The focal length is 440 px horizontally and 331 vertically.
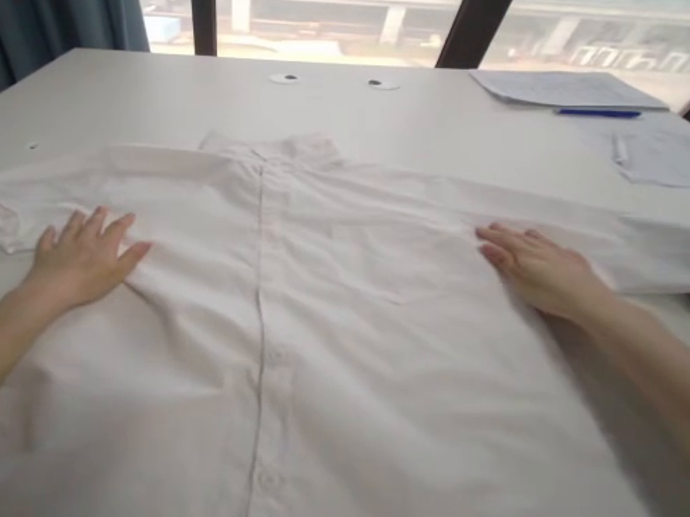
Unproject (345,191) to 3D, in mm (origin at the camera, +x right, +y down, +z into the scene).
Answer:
(-1, -110, 533)

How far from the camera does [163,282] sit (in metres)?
0.386

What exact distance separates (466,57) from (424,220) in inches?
44.24

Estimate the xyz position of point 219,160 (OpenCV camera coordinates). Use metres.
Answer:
(-0.161, -0.168, 0.525)

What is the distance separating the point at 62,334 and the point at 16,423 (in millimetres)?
80

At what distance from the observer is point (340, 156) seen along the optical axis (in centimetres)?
59.6

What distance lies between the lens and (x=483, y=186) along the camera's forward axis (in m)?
0.601

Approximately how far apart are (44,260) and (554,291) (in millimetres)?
448

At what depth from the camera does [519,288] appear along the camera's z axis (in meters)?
0.446

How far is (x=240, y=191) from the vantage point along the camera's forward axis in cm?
49.4

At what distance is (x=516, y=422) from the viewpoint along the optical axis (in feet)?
1.209

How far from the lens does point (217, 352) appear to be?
1.133ft

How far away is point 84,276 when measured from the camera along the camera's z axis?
341mm

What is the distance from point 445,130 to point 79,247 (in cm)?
59.0

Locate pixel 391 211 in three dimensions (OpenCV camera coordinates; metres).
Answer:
(0.050, -0.075, 0.522)

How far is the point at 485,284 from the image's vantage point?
464mm
